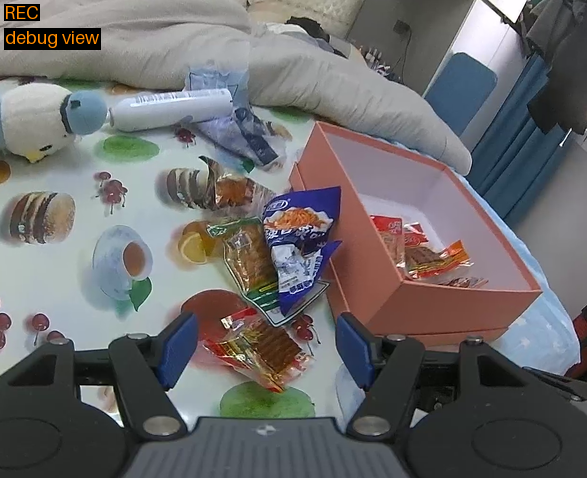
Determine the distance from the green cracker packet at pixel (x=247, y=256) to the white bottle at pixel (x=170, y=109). approx. 0.312m
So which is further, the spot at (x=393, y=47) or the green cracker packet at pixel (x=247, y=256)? the spot at (x=393, y=47)
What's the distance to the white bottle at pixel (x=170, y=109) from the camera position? approx. 0.549m
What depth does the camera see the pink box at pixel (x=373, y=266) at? approx. 0.370m
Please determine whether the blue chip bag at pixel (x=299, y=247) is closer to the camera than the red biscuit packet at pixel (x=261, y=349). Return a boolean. false
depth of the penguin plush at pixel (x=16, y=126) approx. 0.338m
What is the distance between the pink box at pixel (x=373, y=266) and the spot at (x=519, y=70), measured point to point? approx. 2.480m
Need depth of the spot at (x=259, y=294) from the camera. approx. 0.397m
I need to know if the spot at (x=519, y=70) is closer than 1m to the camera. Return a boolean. false
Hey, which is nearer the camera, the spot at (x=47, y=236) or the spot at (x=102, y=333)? the spot at (x=102, y=333)
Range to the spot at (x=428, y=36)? approx. 1.832m
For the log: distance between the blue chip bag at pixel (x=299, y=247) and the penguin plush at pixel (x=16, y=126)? approx. 0.407m
